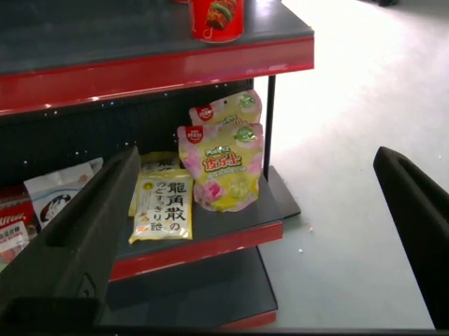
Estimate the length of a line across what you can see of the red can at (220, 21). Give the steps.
Actual size ≈ 6.0 cm
Edge pixels: (192, 21), (243, 21)
Apparent size = 243 - 192 = 51 px
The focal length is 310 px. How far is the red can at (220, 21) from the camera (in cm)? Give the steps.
Distance = focal length × actual size / apparent size = 310 × 6.0 / 51 = 36.5 cm
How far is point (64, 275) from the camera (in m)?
0.069
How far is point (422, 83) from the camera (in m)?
2.122
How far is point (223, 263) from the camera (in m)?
1.066
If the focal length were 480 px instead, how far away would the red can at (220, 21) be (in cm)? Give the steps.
Distance = focal length × actual size / apparent size = 480 × 6.0 / 51 = 56.5 cm
